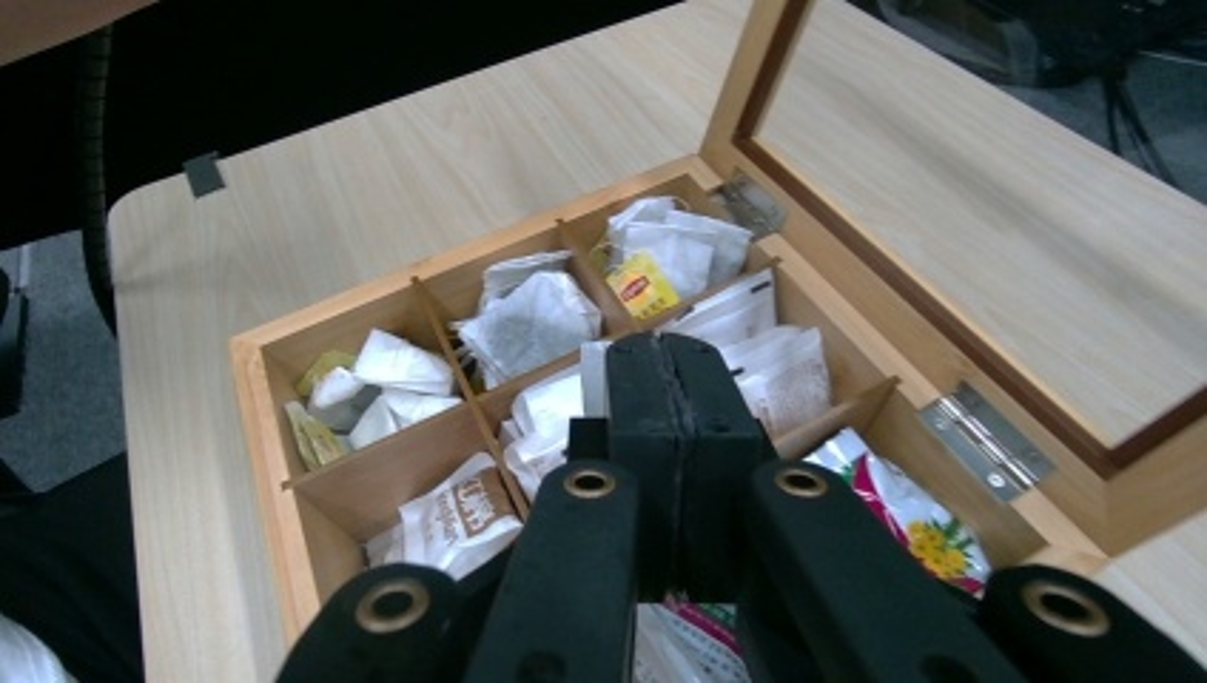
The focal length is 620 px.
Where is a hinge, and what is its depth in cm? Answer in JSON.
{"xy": [992, 448], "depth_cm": 20.7}
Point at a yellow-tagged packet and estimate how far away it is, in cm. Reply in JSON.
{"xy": [639, 280], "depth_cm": 27.5}
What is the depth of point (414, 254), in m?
0.381
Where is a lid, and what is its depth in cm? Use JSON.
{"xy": [1037, 246], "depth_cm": 35.8}
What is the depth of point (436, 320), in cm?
25.9
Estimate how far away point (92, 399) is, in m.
1.066
